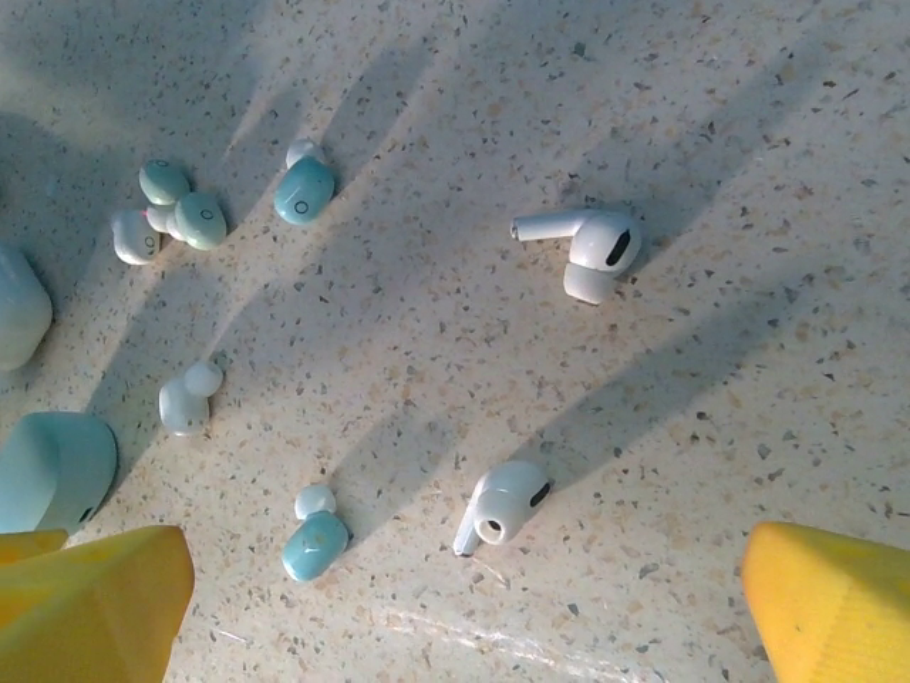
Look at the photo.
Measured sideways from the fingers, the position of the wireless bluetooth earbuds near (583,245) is 1.1 in right.
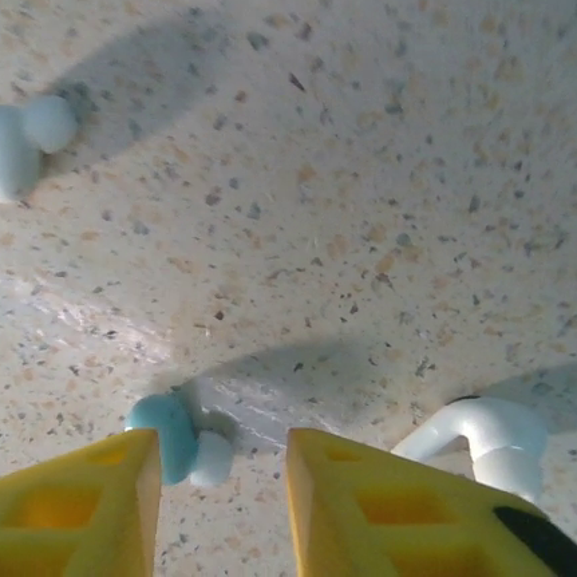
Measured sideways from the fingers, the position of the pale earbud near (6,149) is 1.8 in left.
